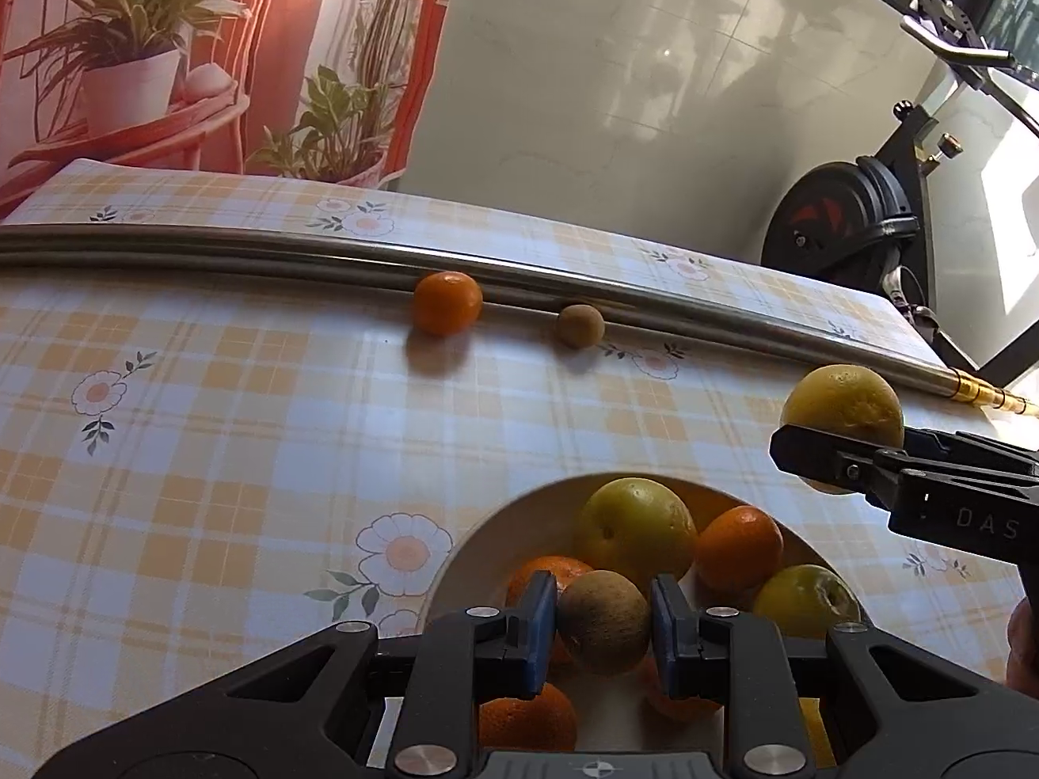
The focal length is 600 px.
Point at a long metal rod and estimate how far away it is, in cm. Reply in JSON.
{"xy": [146, 248], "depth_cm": 25.7}
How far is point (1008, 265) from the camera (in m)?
1.059
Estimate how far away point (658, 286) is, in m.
0.446
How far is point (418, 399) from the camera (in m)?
0.277
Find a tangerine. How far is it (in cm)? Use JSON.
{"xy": [445, 298], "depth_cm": 29.7}
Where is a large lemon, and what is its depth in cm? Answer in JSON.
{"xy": [850, 401], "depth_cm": 23.6}
